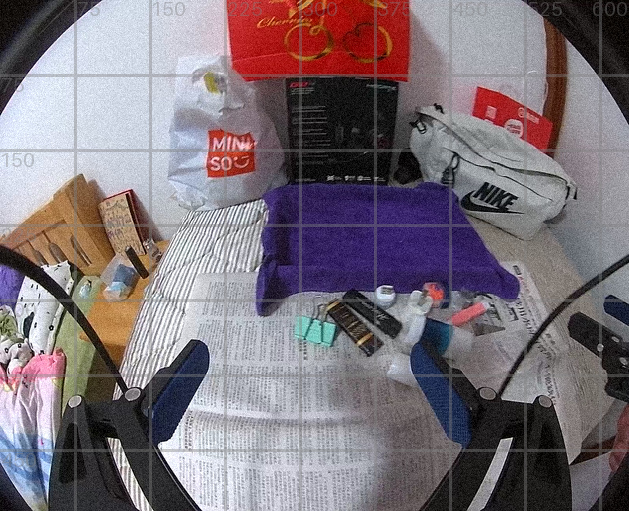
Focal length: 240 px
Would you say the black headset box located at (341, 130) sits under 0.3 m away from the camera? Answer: No
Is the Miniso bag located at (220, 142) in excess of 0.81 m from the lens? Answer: No
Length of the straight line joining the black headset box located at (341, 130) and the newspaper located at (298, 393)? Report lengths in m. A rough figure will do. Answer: 0.43
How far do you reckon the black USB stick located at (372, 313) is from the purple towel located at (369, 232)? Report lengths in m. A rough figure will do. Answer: 0.15
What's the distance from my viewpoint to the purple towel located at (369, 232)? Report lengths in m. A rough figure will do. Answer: 0.37
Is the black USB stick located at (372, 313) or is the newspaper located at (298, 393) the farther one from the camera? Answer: black USB stick
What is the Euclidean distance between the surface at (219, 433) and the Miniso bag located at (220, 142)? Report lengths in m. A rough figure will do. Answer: 0.41
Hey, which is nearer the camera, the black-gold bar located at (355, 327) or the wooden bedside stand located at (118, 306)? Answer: black-gold bar
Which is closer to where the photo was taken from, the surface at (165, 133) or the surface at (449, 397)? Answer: surface at (449, 397)
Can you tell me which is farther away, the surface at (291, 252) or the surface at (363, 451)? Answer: surface at (291, 252)
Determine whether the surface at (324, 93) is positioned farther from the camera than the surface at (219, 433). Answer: Yes
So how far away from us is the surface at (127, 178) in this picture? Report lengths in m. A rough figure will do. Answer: 0.52
